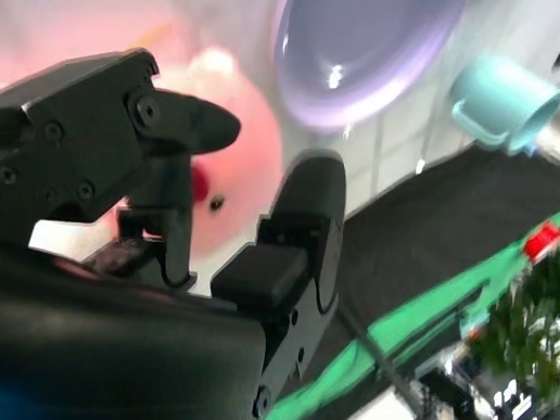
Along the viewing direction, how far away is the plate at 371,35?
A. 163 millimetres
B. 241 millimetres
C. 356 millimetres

C. 356 millimetres

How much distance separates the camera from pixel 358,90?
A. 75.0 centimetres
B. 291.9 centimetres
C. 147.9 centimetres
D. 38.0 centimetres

D. 38.0 centimetres

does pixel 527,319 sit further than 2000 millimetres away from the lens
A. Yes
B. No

A. Yes

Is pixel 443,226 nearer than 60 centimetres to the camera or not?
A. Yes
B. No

B. No

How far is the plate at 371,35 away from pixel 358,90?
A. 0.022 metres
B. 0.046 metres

B. 0.046 metres

